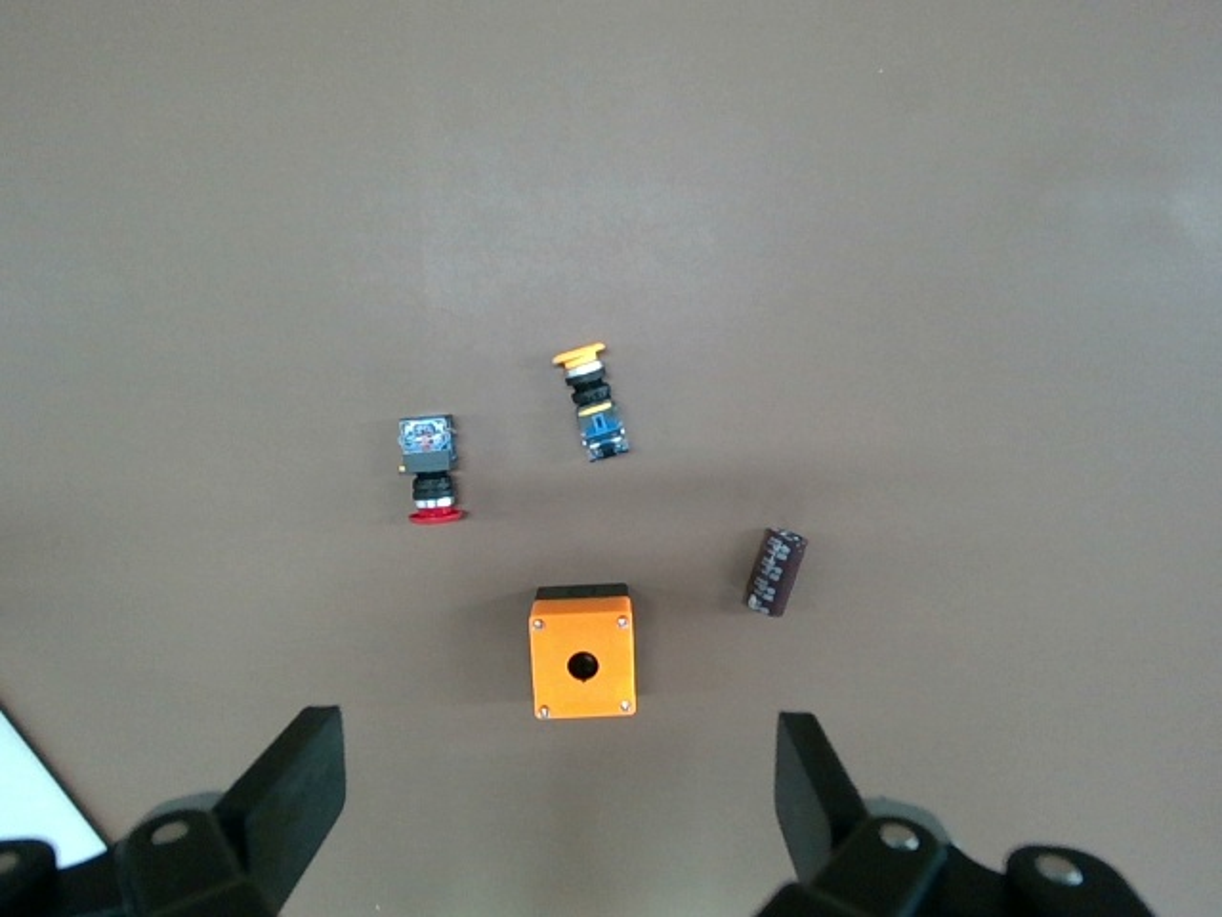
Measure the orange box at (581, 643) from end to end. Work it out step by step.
Physical span ≈ 9.3 cm
Edges: (579, 585), (585, 717)
Span in pixels = √((585 - 579)² + (717 - 585)²) = 132 px
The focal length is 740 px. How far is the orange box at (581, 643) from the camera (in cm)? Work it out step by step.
Distance from the camera = focal length · physical span / span in pixels = 740 · 9.3 / 132 = 52.1 cm
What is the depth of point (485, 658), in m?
0.578
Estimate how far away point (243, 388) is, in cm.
54.0
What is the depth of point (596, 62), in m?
0.508
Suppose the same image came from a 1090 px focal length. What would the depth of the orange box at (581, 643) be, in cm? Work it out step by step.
Distance from the camera = focal length · physical span / span in pixels = 1090 · 9.3 / 132 = 76.8 cm
